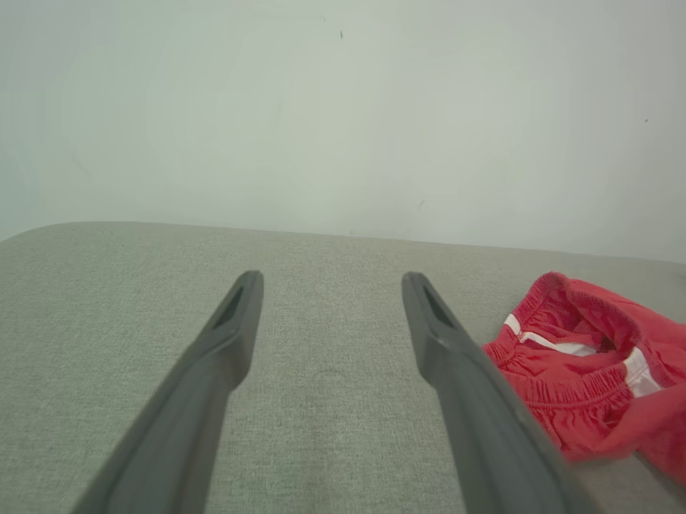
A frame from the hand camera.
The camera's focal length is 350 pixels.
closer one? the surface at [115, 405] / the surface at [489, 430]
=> surface at [489, 430]
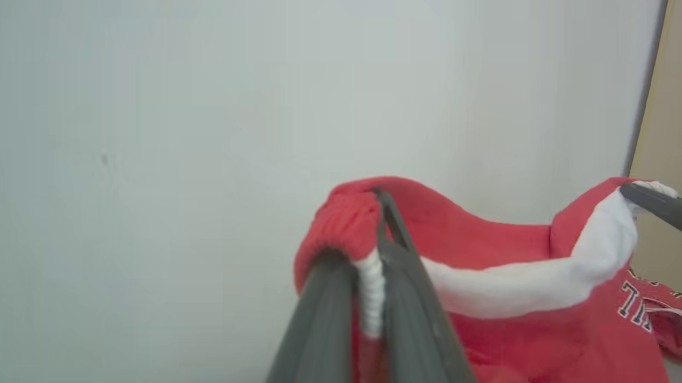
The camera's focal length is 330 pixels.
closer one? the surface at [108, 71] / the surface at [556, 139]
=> surface at [108, 71]
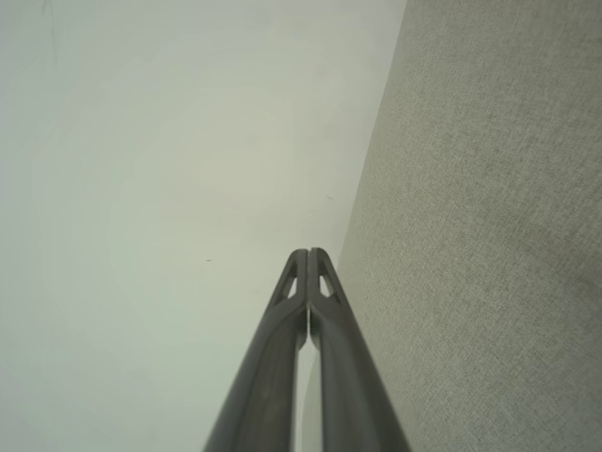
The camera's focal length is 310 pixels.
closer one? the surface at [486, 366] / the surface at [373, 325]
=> surface at [486, 366]
